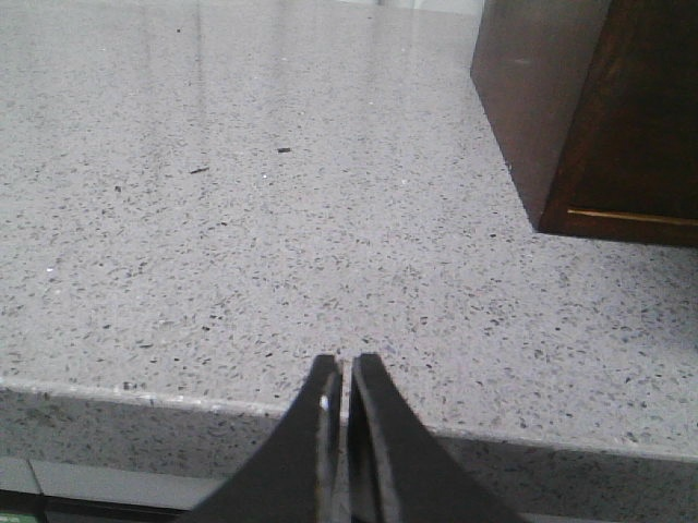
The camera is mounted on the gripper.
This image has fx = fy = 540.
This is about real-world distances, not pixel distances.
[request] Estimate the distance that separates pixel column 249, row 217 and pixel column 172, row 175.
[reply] 0.059m.
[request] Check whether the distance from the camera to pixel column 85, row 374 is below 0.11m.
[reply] No.
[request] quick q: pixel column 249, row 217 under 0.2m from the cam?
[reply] No.
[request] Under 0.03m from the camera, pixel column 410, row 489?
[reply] No.
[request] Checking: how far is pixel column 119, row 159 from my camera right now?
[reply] 0.299m.
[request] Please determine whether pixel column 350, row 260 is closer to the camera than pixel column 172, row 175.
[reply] Yes.
